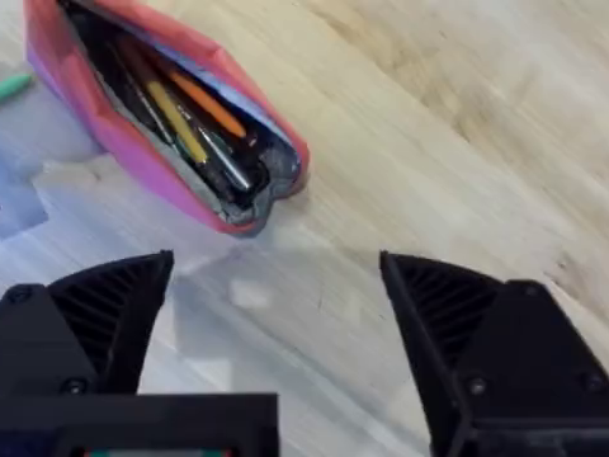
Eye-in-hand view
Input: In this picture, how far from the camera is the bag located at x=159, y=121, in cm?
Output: Around 32.7 centimeters.
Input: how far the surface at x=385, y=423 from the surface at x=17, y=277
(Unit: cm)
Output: Around 31.5 centimeters.
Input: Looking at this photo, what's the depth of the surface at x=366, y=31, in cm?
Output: Around 38.4 centimeters.
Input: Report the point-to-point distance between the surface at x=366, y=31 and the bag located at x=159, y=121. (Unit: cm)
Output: Around 18.6 centimeters.
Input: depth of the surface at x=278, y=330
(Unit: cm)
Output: Around 37.4 centimeters.
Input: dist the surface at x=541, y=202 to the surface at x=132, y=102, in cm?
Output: Around 33.9 centimeters.
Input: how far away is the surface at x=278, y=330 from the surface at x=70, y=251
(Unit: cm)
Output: Around 17.5 centimeters.
